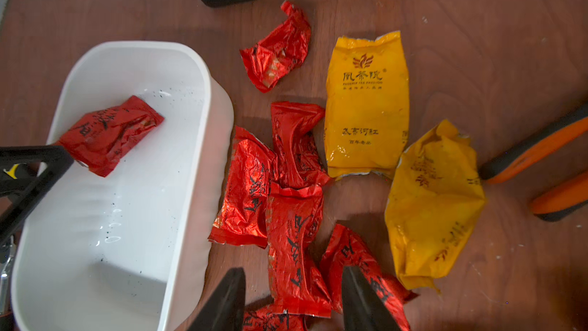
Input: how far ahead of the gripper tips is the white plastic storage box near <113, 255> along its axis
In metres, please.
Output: Around 0.119 m forward.
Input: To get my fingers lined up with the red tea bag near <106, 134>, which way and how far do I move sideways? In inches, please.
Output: Around 7.5 in to the left.
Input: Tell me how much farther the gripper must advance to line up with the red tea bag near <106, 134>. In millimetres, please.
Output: Still 155 mm.
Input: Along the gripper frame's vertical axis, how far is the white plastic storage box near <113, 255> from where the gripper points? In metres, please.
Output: The gripper should go 0.127 m down.
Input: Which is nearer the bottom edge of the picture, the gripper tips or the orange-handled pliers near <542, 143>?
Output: The gripper tips are closer to the bottom edge than the orange-handled pliers near <542, 143>.
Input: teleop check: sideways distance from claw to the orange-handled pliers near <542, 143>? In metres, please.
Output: It comes to 0.171 m to the right.
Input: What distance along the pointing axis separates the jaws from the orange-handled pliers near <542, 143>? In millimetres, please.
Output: Close to 90 mm.
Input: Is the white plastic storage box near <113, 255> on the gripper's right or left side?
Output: Looks like left.
